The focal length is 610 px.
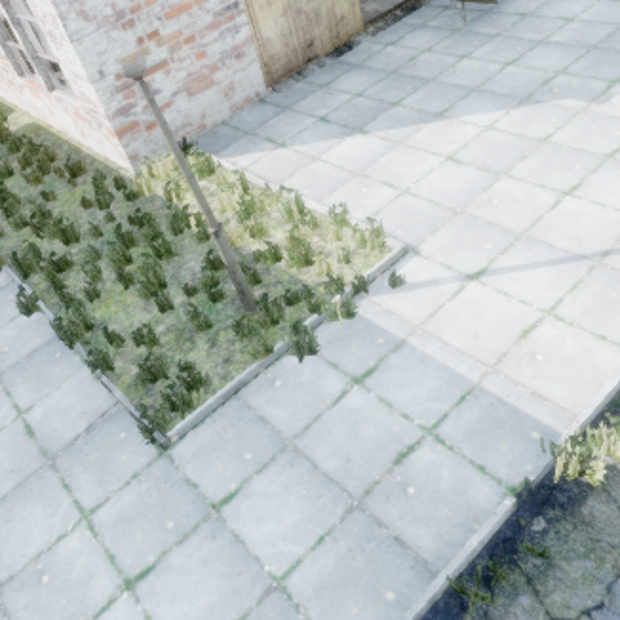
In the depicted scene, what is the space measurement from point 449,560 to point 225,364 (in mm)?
3426

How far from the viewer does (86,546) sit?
19.8 ft

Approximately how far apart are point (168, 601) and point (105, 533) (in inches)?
42.1

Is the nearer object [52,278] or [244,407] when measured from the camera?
[244,407]

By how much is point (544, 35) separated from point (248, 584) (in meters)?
11.2

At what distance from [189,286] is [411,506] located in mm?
4571

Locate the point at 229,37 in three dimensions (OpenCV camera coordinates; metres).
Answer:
(-1.58, -5.30, 11.62)

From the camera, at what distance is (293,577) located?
5.36 meters

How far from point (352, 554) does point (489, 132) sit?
7024 millimetres

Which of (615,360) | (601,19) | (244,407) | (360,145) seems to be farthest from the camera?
(601,19)

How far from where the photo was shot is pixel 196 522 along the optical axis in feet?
19.5

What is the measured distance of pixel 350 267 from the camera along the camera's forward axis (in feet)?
26.7

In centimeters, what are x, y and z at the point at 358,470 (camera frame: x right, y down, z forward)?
(46, 155, 596)

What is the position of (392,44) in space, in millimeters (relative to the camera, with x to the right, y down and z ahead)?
(1783, -5761, 13061)

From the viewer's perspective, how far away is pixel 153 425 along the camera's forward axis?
665cm

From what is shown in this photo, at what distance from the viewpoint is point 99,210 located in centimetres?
1069

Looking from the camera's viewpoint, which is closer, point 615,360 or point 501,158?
point 615,360

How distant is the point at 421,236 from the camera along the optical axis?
8235 mm

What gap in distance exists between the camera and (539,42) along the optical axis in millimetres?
11507

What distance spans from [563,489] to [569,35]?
946cm

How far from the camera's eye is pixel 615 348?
247 inches

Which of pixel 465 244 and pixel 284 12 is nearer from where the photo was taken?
pixel 465 244

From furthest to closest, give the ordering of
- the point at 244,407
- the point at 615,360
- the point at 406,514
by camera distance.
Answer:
the point at 244,407
the point at 615,360
the point at 406,514
